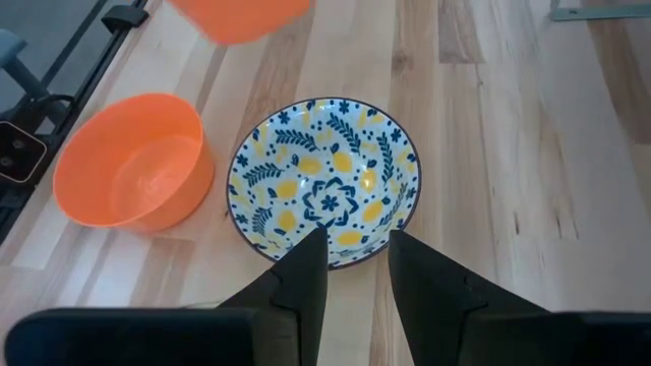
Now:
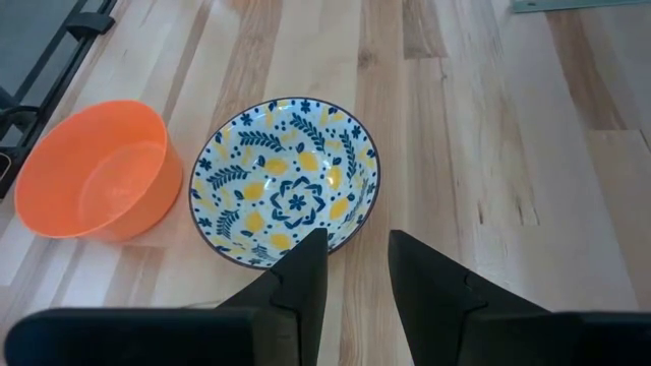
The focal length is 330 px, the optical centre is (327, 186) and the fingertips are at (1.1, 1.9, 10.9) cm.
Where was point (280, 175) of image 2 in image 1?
[313, 175]
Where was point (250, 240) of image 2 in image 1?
[283, 239]
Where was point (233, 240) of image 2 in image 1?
[268, 238]
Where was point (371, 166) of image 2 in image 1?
[411, 170]
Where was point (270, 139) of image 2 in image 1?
[305, 138]
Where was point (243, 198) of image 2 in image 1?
[276, 196]
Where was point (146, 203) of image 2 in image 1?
[181, 197]
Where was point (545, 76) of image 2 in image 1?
[586, 87]
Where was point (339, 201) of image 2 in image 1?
[373, 204]
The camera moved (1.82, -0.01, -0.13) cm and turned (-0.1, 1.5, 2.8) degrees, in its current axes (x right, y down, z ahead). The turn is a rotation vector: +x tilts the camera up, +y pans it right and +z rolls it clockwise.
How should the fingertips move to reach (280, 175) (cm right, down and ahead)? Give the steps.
Same point in image 1: (313, 175)
Lens distortion: small
Without the rotation = (313, 175) rotated by (0.1, -1.5, -2.8) degrees = (304, 175)
Parallax in x = 304 − 280 = 24 px
Pixels from centre = 304 − 327 = -23 px
Depth = (focal length × move right − pixels from centre × move ahead) ÷ parallax = (330 × 1.82 − (-23) × (-0.13)) ÷ 24 = (600.6 − 2.99) ÷ 24 = 597.61 ÷ 24 = 24.9 cm
Right of the camera = (x − centre x) × depth ÷ focal length = (280 − 327) × 24.9 ÷ 330 = -3.5 cm
Down from the camera = (y − centre y) × depth ÷ focal length = (175 − 186) × 24.9 ÷ 330 = -0.8 cm
Offset = (right, down, depth) − fingertips = (-3.5, -0.8, 24.9) − (1.1, 1.9, 10.9) = (-4.6, -2.7, 14.0) cm
Would the fingertips close on that exact spot? no
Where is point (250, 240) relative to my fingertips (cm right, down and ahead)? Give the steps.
Same point in image 1: (283, 239)
Lens distortion: small
Without the rotation = (283, 239) rotated by (0.1, -1.5, -2.8) degrees = (277, 241)
Parallax in x = 277 − 250 = 27 px
Pixels from centre = 277 − 327 = -50 px
Depth = (focal length × move right − pixels from centre × move ahead) ÷ parallax = (330 × 1.82 − (-50) × (-0.13)) ÷ 27 = (600.6 − 6.5) ÷ 27 = 594.1 ÷ 27 = 22.0 cm
Right of the camera = (x − centre x) × depth ÷ focal length = (250 − 327) × 22.0 ÷ 330 = -5.1 cm
Down from the camera = (y − centre y) × depth ÷ focal length = (240 − 186) × 22.0 ÷ 330 = 3.6 cm
Offset = (right, down, depth) − fingertips = (-5.1, 3.6, 22.0) − (1.1, 1.9, 10.9) = (-6.2, 1.7, 11.1) cm
Would the fingertips close on that exact spot? no
